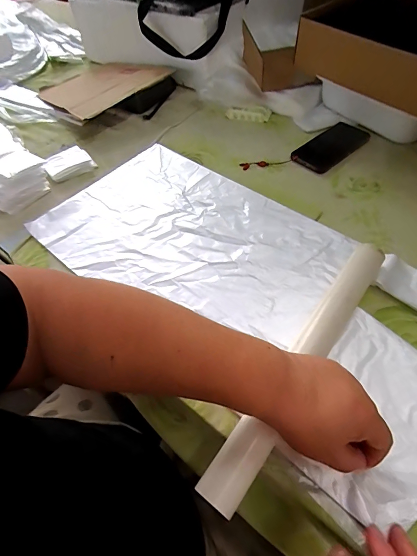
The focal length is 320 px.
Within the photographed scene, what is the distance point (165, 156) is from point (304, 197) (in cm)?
29.1

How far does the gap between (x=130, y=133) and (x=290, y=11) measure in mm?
593

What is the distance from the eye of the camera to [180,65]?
73.0cm

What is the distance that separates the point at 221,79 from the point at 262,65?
0.092 meters

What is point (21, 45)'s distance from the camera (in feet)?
3.115

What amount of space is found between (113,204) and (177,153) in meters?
0.180

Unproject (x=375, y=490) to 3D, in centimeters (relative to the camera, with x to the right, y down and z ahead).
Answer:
(15.2, 19.3, 29.1)

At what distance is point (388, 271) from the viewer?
442mm

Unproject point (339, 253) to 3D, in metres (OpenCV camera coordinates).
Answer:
(0.195, -0.036, 0.475)

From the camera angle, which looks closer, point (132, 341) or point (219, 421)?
point (132, 341)

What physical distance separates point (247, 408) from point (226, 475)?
0.081 metres

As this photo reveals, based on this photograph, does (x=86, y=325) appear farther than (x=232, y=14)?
No

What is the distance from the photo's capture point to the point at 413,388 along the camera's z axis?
35.4 centimetres

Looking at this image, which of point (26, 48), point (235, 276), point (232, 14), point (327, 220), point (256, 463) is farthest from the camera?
point (26, 48)

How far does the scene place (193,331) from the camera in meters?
0.264

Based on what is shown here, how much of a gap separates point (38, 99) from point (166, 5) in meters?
0.388

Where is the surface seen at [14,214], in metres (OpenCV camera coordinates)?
(-0.348, -0.114, 0.573)

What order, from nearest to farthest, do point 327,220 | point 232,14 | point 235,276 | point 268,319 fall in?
point 268,319 → point 235,276 → point 327,220 → point 232,14

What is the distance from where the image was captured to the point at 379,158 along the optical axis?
59.7 centimetres

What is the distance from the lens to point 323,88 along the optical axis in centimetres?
68.5

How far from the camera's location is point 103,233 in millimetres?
529

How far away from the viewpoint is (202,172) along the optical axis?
1.997 ft

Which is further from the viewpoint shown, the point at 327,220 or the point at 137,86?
the point at 137,86
